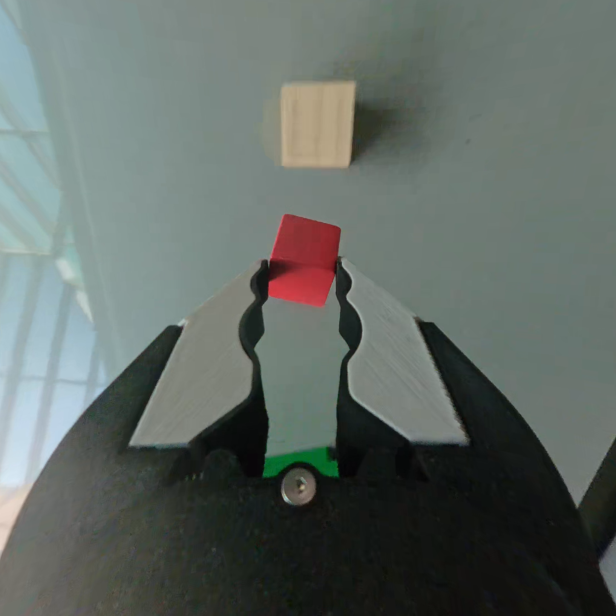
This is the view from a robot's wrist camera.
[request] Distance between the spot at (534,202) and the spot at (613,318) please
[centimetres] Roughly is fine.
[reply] About 15 cm apart.
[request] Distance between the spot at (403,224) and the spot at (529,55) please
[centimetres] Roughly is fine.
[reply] About 15 cm apart.
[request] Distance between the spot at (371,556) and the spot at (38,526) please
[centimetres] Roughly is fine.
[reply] About 5 cm apart.
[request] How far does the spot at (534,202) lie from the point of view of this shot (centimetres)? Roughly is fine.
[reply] About 26 cm.
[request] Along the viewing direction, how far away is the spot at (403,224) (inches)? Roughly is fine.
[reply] It's about 11 in away.
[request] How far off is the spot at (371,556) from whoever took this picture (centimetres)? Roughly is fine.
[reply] The camera is 5 cm from the spot at (371,556).
